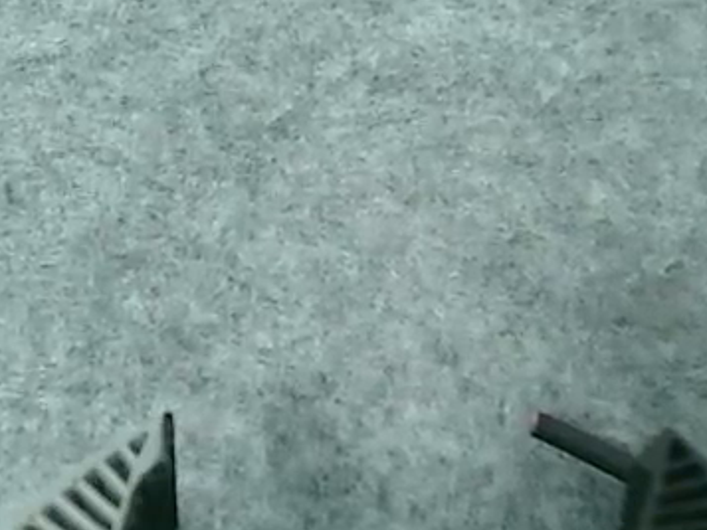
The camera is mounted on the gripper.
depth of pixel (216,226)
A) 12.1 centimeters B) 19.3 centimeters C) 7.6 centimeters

B)

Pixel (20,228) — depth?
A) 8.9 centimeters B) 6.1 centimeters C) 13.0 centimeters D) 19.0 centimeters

D)

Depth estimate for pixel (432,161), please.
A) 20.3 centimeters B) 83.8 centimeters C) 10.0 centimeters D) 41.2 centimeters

A)

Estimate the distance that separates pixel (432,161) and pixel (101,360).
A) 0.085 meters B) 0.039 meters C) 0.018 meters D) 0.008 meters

A)

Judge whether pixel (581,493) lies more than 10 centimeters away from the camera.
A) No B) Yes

B)

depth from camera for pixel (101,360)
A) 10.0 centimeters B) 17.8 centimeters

B)

